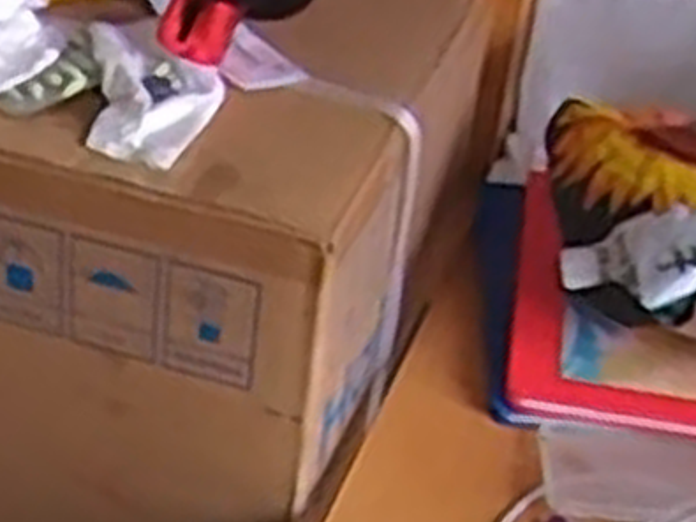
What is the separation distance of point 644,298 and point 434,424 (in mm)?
136

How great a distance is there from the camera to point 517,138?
1061 mm

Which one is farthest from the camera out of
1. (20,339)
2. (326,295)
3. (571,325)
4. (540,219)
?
(540,219)

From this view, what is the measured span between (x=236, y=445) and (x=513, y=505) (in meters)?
0.161

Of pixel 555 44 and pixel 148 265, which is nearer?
pixel 148 265

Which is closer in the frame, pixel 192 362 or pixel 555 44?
pixel 192 362

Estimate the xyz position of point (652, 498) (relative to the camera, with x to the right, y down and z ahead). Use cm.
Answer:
(16.6, 13.2, 79.3)

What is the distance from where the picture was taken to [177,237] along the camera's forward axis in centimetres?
69.5

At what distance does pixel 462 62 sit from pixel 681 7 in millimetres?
146

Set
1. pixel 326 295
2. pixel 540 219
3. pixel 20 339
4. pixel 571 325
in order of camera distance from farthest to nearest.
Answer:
pixel 540 219 → pixel 571 325 → pixel 20 339 → pixel 326 295

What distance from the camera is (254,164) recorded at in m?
0.689

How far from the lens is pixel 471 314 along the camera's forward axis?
1.091 meters

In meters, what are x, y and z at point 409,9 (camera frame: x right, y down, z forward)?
(0.038, -0.162, 0.940)

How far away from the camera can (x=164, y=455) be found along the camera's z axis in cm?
77.5

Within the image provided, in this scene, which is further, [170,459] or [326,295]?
[170,459]

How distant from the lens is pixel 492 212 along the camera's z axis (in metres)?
1.052

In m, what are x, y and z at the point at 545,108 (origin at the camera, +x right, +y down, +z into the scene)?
(0.139, -0.108, 1.046)

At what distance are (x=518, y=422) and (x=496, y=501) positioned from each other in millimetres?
61

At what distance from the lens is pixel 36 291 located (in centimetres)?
74.0

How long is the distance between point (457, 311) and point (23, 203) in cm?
46.9

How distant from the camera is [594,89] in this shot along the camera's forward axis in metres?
1.019

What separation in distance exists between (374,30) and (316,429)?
1.005 feet

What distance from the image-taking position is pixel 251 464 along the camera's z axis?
2.482 ft
